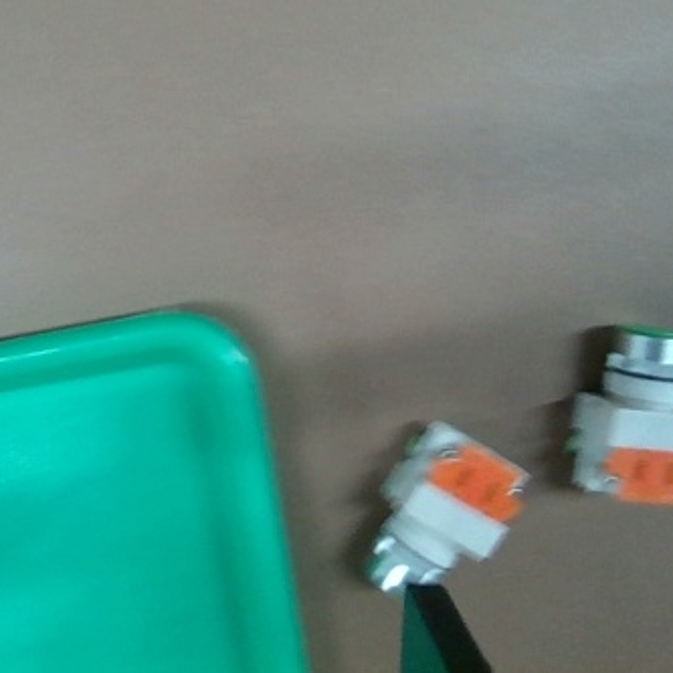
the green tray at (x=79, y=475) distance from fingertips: 144 millimeters
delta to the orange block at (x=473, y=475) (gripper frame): Right by 100 millimeters, up by 1 millimeter, forward by 116 millimeters
